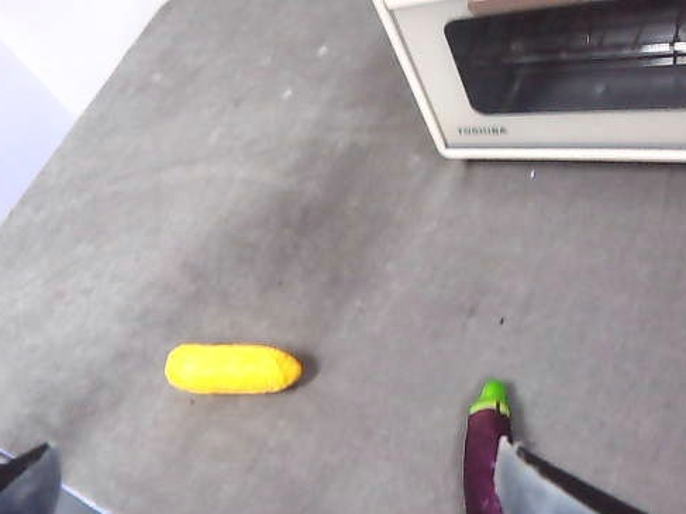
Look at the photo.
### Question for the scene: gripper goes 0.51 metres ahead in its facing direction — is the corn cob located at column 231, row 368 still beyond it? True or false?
False

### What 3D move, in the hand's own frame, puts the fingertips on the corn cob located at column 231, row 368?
Left: 0.045 metres, down: 0.139 metres, forward: 0.367 metres

